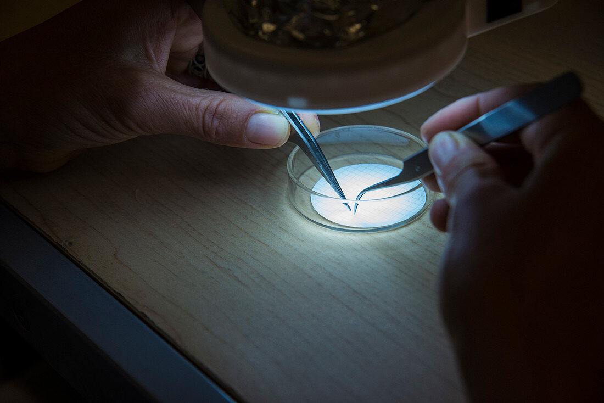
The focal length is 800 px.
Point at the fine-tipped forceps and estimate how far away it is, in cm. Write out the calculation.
Position in the image: (496, 124)
Edges: (354, 204), (577, 81)
Apparent size = √((577 − 354)² + (204 − 81)²) = 255 px
Actual size ≈ 8.9 cm
Distance = focal length × actual size ÷ apparent size = 800 × 8.9 ÷ 255 = 27.9 cm
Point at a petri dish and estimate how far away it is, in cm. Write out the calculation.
Position in the image: (355, 175)
Edges: (287, 184), (431, 191)
Apparent size = √((431 − 287)² + (191 − 184)²) = 144 px
Actual size ≈ 6.7 cm
Distance = focal length × actual size ÷ apparent size = 800 × 6.7 ÷ 144 = 37.2 cm
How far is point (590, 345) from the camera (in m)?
0.269
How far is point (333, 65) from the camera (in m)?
0.256
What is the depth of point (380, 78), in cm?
25.7
